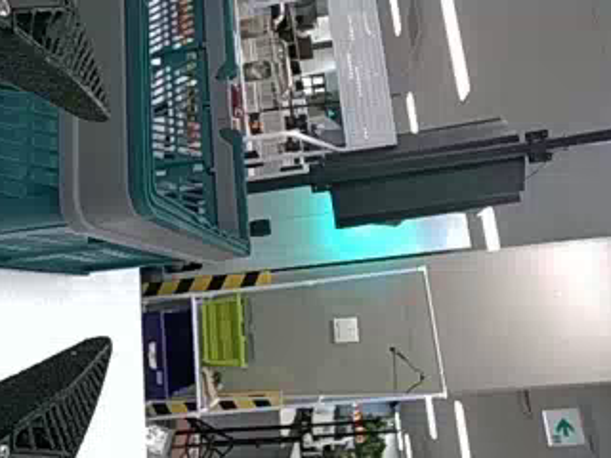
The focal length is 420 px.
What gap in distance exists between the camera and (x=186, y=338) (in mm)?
2016

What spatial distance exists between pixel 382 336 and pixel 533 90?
2.215 m

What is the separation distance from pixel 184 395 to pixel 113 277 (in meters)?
1.775

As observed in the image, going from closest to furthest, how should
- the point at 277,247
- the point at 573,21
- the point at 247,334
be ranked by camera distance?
1. the point at 247,334
2. the point at 277,247
3. the point at 573,21

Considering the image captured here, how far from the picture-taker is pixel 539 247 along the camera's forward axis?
2179mm

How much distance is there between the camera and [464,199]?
160.1 centimetres

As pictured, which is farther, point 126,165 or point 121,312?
point 121,312

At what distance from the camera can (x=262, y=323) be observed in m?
2.246

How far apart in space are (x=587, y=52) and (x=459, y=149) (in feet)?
5.398

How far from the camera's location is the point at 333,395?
6.935 feet

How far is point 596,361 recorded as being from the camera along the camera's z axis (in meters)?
2.059

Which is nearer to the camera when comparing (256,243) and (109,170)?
(109,170)

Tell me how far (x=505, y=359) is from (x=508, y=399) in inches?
59.61

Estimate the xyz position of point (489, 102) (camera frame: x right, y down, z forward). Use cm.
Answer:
(164.7, -114.3, 382.3)

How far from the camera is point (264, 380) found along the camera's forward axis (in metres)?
2.186

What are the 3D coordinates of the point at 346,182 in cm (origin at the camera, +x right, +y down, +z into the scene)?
(15.0, -17.5, 156.2)

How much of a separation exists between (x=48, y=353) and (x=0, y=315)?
0.091 m

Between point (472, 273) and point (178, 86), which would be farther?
point (472, 273)

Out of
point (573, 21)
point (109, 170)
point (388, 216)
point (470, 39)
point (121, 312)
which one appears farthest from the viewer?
point (470, 39)

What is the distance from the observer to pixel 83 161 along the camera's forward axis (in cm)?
25.8

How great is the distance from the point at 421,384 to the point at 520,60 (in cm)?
260.5

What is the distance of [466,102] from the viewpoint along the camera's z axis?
14.290 feet

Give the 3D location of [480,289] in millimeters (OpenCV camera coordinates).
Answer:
(882, 305, 2165)
